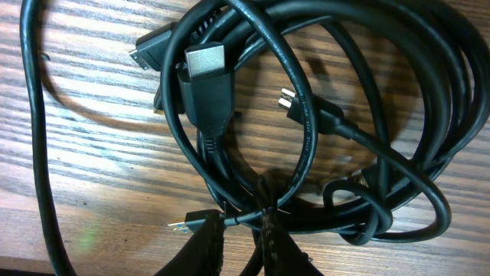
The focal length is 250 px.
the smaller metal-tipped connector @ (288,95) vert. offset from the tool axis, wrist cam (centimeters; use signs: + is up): +4
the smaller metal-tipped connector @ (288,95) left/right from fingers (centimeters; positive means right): +2
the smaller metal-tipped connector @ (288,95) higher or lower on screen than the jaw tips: higher
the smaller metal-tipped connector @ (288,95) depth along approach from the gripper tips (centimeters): 5
